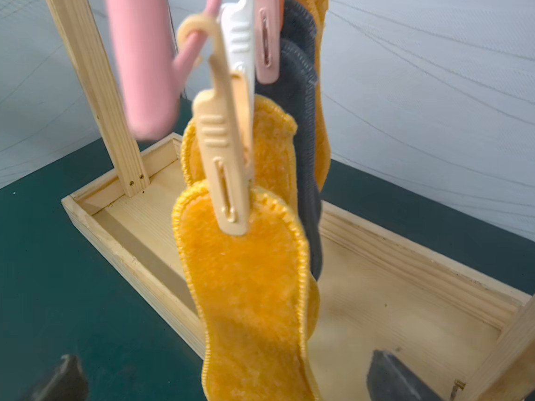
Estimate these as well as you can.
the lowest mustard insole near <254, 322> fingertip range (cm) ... 4
